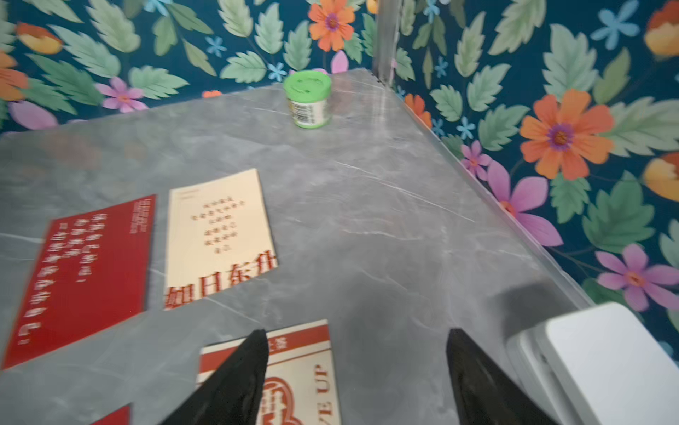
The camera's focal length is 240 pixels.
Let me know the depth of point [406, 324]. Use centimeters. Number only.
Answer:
20.9
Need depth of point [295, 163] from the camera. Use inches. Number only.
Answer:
12.7
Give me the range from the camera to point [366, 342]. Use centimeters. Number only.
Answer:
20.0
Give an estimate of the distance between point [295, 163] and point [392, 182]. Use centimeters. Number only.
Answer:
13.1
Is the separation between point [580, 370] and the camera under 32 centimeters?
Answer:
Yes
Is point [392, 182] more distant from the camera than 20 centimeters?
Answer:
Yes
